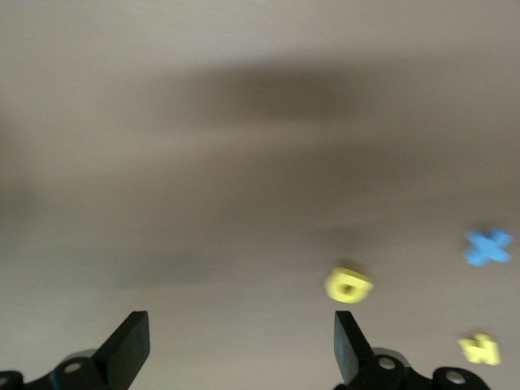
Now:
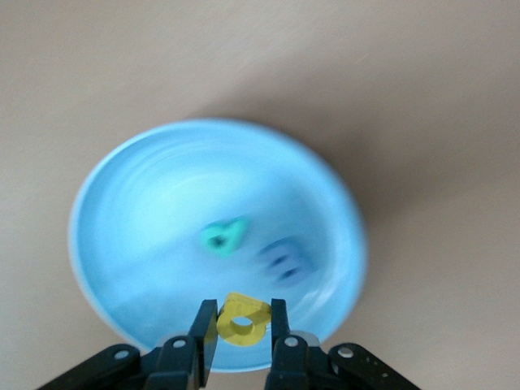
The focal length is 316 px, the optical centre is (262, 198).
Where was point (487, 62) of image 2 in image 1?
[124, 39]
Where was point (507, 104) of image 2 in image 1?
[148, 98]
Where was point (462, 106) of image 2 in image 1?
[98, 82]
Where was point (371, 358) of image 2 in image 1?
on the gripper
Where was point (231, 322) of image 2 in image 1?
moved
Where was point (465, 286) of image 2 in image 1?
[115, 279]
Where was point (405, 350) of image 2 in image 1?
[58, 327]
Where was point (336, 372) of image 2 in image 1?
on the gripper
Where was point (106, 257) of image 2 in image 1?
out of view
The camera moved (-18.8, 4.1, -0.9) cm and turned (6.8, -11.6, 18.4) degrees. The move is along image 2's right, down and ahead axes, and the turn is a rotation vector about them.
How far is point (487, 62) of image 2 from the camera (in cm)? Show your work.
Same point in image 1: (124, 39)
Lens distortion: small
With the camera's turn undone = (124, 39) rotated by (-6.8, 11.6, -18.4) degrees = (166, 128)
Parallax in x = 166 - 487 = -321 px
Pixels from centre = 166 - 262 = -96 px
Depth = (focal length * move right - pixels from centre * move ahead) / parallax = (316 * (-18.8) - (-96) * (-0.9)) / (-321) = (-5940.8 - 86.4) / (-321) = -6027.2 / (-321) = 18.8 cm
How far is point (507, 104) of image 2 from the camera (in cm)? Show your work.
Same point in image 1: (148, 98)
Lens distortion: small
With the camera's turn undone = (148, 98) rotated by (-6.8, 11.6, -18.4) degrees = (200, 170)
Parallax in x = 200 - 507 = -307 px
Pixels from centre = 200 - 262 = -62 px
Depth = (focal length * move right - pixels from centre * move ahead) / parallax = (316 * (-18.8) - (-62) * (-0.9)) / (-307) = (-5940.8 - 55.8) / (-307) = -5996.6 / (-307) = 19.5 cm
